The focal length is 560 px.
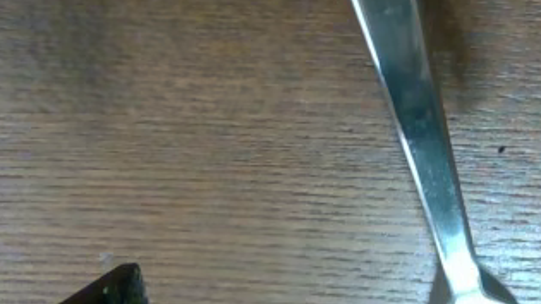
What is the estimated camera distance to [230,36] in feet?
0.382

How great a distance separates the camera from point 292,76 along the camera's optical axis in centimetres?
11.8

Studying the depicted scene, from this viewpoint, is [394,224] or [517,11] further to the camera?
[394,224]

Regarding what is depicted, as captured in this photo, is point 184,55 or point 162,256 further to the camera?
point 162,256

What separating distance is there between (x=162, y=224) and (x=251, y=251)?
0.071 feet

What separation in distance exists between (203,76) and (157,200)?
0.105ft

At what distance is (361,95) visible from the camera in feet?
0.388

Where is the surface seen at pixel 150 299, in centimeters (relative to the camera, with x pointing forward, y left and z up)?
(14.6, 2.8, -3.5)

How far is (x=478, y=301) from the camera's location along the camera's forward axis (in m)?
0.134

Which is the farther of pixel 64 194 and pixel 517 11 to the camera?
pixel 64 194

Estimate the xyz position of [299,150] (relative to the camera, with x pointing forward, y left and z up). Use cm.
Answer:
(12.5, -0.7, 0.1)

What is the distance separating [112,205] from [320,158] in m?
0.049

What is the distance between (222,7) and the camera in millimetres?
114

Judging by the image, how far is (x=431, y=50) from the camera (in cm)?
11.2

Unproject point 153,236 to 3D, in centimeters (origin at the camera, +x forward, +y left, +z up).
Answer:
(13.8, 2.6, -1.9)

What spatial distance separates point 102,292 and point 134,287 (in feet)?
0.035

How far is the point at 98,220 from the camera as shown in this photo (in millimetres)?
138

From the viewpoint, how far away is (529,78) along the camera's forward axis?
11.2cm

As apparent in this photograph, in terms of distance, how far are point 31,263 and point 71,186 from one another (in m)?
0.024

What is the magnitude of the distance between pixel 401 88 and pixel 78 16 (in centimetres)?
6.8

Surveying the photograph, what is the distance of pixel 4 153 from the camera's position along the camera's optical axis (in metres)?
0.133
